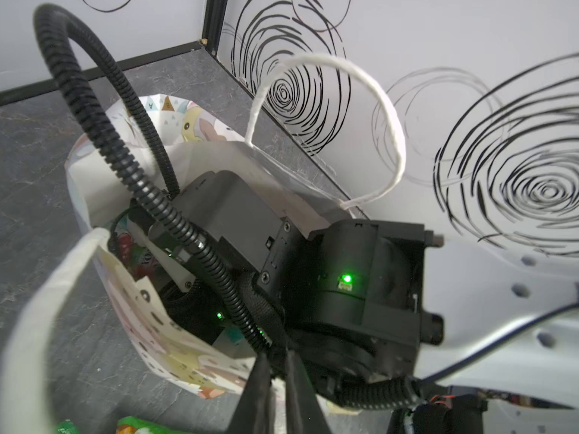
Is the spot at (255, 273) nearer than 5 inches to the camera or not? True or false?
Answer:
False.
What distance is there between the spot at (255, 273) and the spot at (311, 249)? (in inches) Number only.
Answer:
1.9
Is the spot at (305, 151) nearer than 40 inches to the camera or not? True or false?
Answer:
True.
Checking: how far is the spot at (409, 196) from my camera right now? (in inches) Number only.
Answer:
21.2
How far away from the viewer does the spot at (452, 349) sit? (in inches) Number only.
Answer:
4.2
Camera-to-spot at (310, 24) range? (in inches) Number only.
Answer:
18.6
